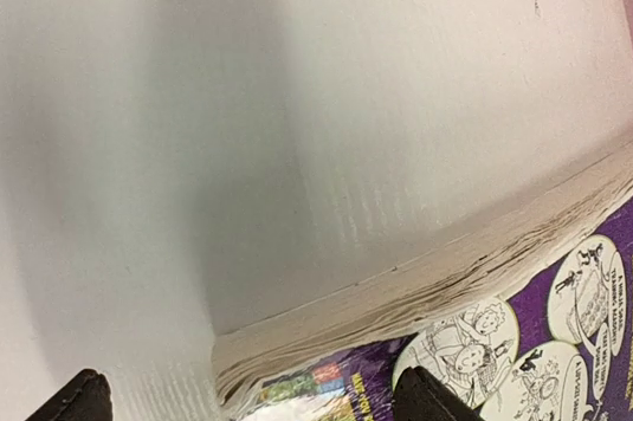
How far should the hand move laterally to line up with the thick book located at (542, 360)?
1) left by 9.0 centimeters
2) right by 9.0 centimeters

2) right by 9.0 centimeters

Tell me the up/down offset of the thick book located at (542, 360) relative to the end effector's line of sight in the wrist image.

down by 0.8 centimeters

